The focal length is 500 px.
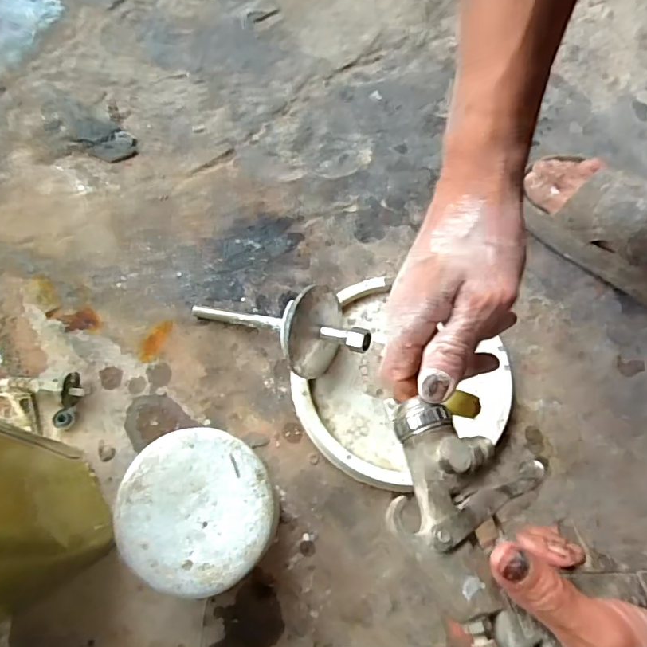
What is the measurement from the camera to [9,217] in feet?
1.743

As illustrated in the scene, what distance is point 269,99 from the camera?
609mm

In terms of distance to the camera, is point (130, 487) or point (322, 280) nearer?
point (130, 487)

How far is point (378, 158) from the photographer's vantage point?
580 millimetres

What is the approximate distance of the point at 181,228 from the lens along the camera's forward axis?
0.535 meters

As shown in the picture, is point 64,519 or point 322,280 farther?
point 322,280

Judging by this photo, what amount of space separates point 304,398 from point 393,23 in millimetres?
513

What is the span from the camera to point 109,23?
63.8cm

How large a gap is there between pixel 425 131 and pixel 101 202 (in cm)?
38.3

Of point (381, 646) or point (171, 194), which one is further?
point (171, 194)

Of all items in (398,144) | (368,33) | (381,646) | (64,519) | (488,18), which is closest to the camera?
(488,18)

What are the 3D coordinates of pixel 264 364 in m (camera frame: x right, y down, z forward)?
(-0.059, 0.040, 0.487)

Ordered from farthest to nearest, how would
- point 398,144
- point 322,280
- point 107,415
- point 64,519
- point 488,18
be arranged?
point 398,144
point 322,280
point 107,415
point 64,519
point 488,18

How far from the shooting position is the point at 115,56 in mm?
616

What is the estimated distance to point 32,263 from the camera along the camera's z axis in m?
0.513

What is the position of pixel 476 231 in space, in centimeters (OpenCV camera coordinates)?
(7.9, -4.9, 26.9)

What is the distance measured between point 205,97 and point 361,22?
0.230m

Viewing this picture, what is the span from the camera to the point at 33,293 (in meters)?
0.501

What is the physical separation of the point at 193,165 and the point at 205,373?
0.808 feet

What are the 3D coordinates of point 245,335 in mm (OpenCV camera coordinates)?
(-80, 12, 497)

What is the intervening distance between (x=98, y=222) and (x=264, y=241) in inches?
7.27

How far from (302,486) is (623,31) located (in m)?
0.695

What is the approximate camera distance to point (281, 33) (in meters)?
0.646
